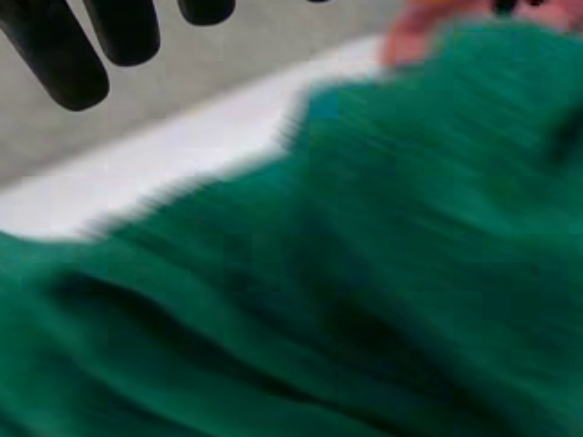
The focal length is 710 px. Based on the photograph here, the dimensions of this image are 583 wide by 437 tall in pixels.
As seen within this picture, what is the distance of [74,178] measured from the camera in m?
0.62

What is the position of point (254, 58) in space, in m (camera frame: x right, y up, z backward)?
(-0.041, 0.181, -0.825)

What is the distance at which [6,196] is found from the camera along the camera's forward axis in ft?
2.05

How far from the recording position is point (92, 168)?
63.5 cm

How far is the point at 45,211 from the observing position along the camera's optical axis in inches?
21.33

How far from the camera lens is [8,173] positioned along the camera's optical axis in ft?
2.16

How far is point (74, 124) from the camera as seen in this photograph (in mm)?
697

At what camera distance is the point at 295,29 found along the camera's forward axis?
859 mm

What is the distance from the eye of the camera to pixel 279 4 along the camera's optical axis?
2.746 ft

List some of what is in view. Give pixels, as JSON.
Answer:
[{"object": "green cloth", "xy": [355, 353]}]

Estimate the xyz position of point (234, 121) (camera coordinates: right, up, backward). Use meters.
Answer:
(-0.050, 0.086, -0.649)
